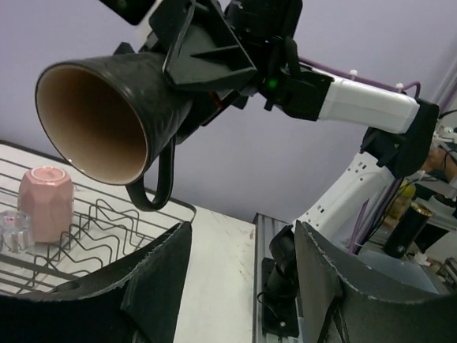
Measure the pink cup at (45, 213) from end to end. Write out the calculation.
True size ≈ 12.6 cm
Edge pixels: (45, 167), (45, 242)
Size in pixels = 242 − 167 = 75 px
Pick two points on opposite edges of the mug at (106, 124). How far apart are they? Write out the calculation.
True size ≈ 7.3 cm
Edge pixels: (94, 179), (123, 55)
Size in pixels = √((123 − 94)² + (179 − 55)²) = 127 px
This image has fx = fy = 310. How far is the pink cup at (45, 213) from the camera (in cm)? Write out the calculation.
Depth = focal length × true size ÷ size in pixels = 310 × 12.6 ÷ 75 = 52.1 cm
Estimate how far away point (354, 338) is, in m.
0.07
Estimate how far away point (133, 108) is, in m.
0.15
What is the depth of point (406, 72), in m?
0.70
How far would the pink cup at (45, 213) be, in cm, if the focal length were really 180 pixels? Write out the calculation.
Depth = focal length × true size ÷ size in pixels = 180 × 12.6 ÷ 75 = 30.2 cm
